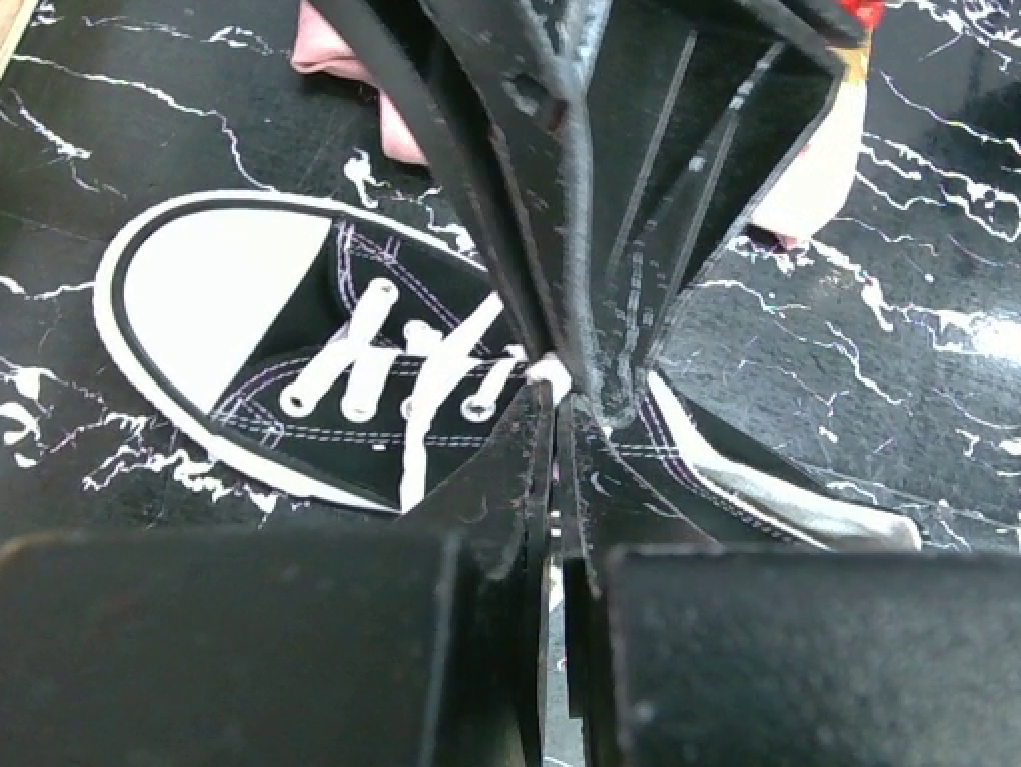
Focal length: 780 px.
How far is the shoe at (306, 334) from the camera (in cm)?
23.6
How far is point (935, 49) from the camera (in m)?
0.366
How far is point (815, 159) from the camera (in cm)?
30.8
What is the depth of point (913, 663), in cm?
3.1
